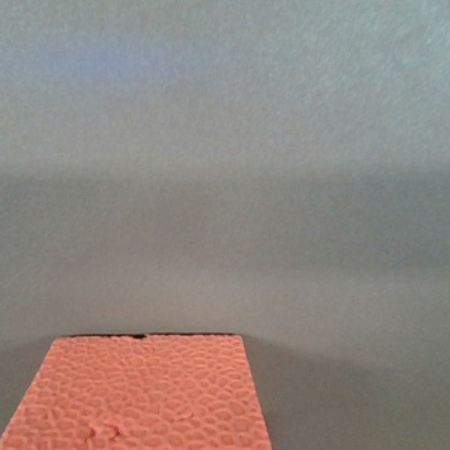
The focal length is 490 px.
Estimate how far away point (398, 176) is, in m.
0.143
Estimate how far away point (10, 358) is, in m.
0.164
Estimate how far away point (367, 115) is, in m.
0.138
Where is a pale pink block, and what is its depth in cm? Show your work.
Pixel: (147, 425)
Edges: (6, 429), (264, 425)
Size in pixels = √((264 − 6)² + (429 − 425)²) = 258 px
Physical size ≈ 6.0 cm
Distance = focal length × physical size ÷ size in pixels = 490 × 6.0 ÷ 258 = 11.4 cm
